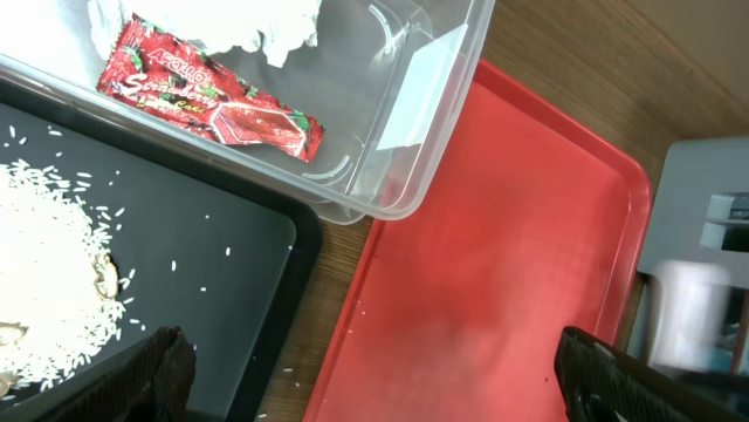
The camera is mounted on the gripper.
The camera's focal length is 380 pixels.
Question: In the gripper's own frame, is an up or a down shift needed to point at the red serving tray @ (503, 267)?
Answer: Down.

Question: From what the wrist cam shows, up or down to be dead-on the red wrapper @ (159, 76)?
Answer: Up.

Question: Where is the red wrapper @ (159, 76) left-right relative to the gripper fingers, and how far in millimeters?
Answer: 134 millimeters to the left.

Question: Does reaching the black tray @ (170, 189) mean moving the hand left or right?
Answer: Left.

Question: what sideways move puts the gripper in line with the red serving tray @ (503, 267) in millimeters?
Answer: 119 millimeters to the right.

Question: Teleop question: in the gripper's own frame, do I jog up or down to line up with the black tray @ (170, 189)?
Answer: Down.

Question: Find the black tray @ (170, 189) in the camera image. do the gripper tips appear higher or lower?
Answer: Lower.

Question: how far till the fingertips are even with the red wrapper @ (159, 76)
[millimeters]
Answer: Approx. 176 millimeters.

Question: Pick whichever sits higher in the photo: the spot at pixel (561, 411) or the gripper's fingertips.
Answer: The gripper's fingertips.

